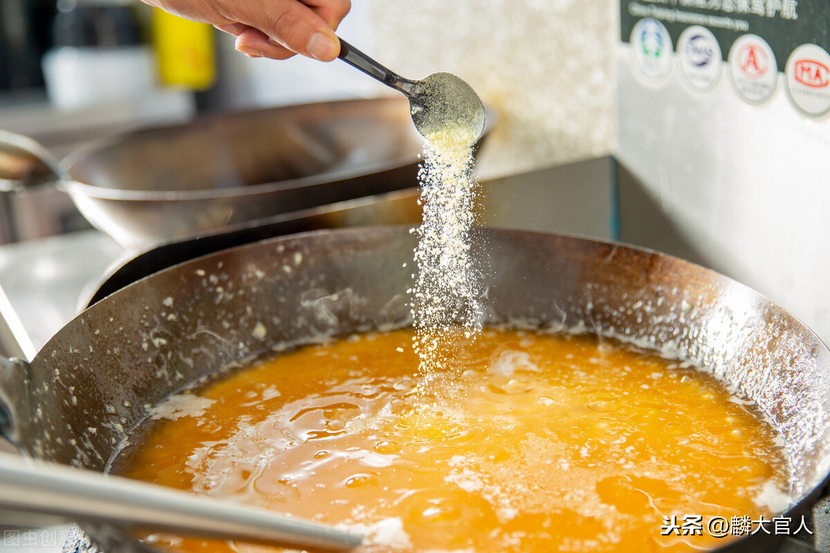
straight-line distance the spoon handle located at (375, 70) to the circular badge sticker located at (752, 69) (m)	0.259
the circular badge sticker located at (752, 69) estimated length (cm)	4.7
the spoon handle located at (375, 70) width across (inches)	0.4
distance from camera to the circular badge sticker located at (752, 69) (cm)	81.4
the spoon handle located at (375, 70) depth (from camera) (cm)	78.2
